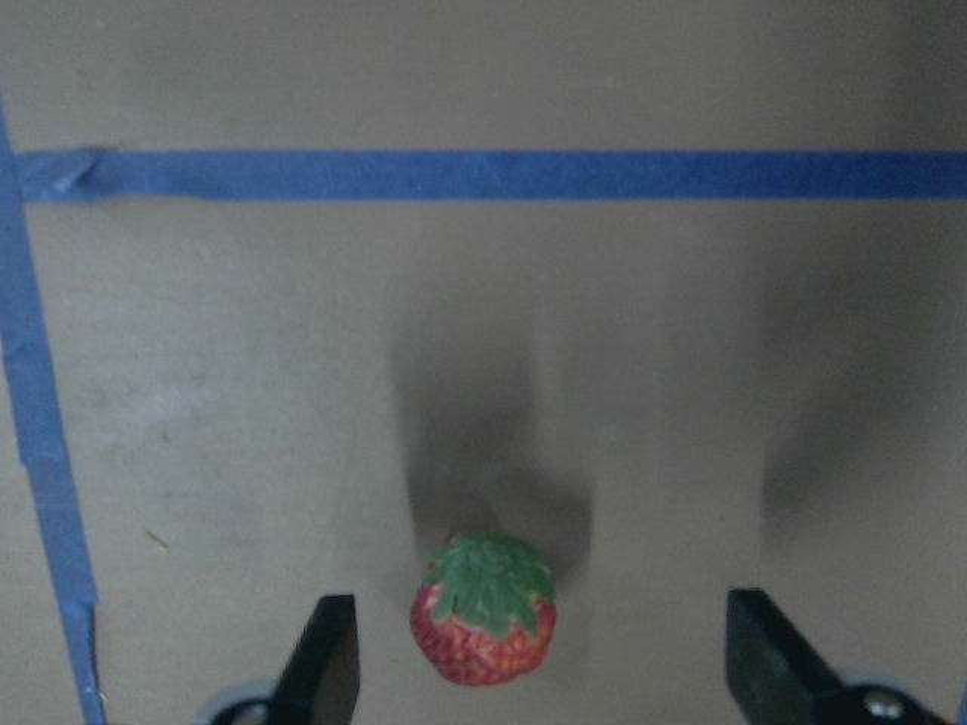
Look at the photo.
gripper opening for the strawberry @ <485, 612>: 31 mm
